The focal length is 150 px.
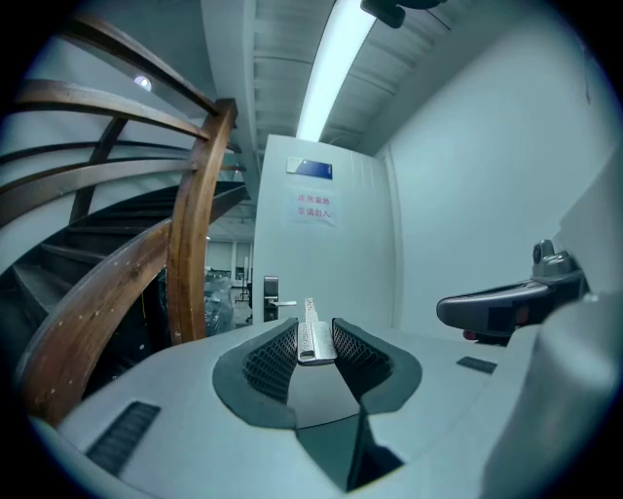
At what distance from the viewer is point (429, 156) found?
2.000ft

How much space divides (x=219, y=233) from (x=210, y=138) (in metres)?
2.950

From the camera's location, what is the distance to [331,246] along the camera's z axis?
78.3cm

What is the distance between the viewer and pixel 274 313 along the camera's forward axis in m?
0.668

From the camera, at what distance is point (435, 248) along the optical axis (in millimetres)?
624

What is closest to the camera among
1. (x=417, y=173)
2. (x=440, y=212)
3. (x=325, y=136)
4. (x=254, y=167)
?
(x=440, y=212)

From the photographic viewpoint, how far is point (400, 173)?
0.826m

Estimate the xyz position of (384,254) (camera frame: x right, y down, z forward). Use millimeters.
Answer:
(452, 39, 871)

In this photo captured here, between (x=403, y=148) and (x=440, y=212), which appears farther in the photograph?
(x=403, y=148)

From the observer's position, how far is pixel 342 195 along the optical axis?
0.831 meters

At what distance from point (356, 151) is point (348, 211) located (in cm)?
94.9

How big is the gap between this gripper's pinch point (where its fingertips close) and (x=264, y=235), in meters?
0.647

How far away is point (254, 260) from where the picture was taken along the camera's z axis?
0.672 m

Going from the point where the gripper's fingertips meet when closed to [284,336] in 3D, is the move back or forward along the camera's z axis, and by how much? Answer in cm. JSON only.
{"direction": "back", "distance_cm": 2.8}

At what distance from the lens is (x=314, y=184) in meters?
0.790

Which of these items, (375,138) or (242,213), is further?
(242,213)

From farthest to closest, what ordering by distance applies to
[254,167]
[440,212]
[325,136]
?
[254,167] → [325,136] → [440,212]

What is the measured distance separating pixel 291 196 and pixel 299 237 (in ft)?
0.736

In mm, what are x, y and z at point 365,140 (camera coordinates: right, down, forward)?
(492, -1017, 1160)

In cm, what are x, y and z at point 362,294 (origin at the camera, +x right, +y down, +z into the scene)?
(28.6, 26.8, 80.6)

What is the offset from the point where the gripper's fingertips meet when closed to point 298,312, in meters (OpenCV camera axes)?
(-0.083, 0.269, 0.594)

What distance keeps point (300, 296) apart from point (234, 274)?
308.5cm

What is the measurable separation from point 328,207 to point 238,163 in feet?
4.335

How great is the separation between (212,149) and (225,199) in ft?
2.314

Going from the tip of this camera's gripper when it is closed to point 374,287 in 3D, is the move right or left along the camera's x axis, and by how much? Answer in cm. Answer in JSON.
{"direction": "right", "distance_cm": 35.9}

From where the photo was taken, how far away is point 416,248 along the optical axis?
0.739 meters
